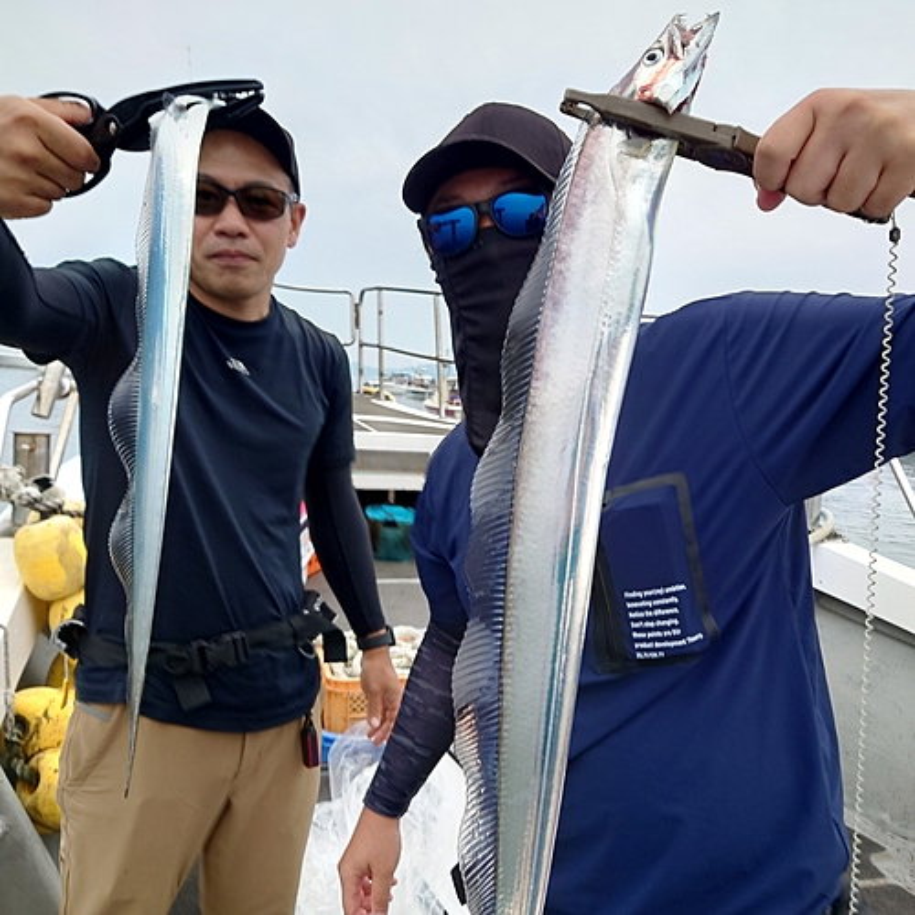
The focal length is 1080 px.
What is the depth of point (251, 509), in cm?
158.2
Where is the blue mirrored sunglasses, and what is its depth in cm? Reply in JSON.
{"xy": [498, 209], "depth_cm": 111.2}
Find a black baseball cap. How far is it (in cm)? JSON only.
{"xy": [489, 150], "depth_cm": 111.1}
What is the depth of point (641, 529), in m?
1.068
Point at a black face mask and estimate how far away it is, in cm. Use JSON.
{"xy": [482, 321], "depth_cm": 115.2}
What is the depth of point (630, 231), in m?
0.797
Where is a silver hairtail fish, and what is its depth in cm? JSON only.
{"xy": [152, 377], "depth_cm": 101.4}
